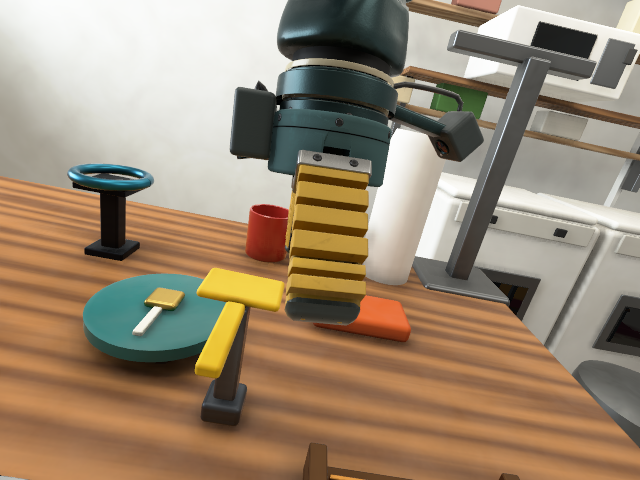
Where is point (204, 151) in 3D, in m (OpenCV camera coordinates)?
(-0.830, -0.636, 2.525)

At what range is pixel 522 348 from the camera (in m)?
0.554

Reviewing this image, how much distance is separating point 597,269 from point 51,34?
11.158ft

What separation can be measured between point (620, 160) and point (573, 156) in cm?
34.1

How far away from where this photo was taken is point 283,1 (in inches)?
86.69

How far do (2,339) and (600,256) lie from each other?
1.975 metres

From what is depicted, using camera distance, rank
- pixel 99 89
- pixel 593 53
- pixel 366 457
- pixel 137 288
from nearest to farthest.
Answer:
pixel 366 457 < pixel 137 288 < pixel 593 53 < pixel 99 89

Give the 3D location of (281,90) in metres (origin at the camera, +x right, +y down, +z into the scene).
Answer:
(-0.021, -0.080, 0.188)

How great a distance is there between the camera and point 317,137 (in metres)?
0.176

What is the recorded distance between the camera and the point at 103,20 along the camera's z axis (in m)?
2.250

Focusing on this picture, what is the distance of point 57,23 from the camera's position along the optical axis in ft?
7.412

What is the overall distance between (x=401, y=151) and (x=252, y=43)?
82.79 inches

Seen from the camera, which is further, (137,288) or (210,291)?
(137,288)

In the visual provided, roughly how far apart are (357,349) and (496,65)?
1557mm

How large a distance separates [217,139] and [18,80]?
53.84 inches

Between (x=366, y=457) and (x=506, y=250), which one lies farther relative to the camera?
(x=506, y=250)

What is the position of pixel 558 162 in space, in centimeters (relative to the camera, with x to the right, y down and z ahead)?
(171.0, -55.6, 252.0)

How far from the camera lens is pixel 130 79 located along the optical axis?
2.367 metres

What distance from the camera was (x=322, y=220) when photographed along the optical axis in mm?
163

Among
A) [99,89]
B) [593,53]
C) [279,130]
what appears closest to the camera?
[279,130]

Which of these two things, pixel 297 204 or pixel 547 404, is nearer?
pixel 297 204

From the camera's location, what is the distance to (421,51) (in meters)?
2.288

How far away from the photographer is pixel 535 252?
1.550 meters
